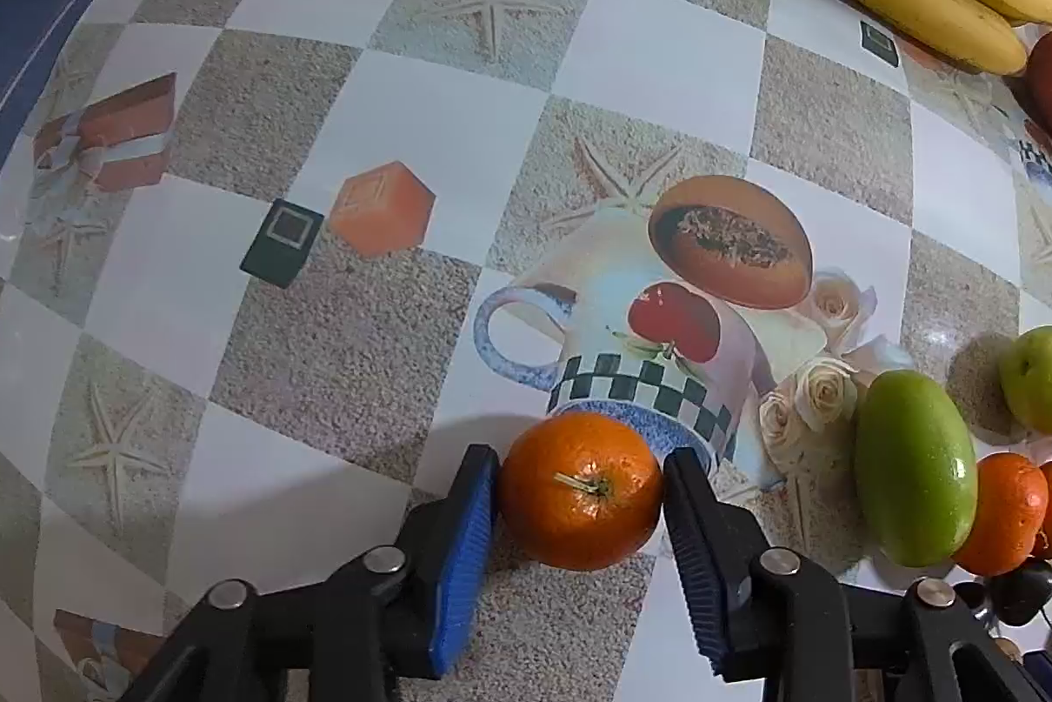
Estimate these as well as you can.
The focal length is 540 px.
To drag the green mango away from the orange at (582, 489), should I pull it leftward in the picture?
no

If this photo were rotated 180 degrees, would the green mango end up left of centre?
yes

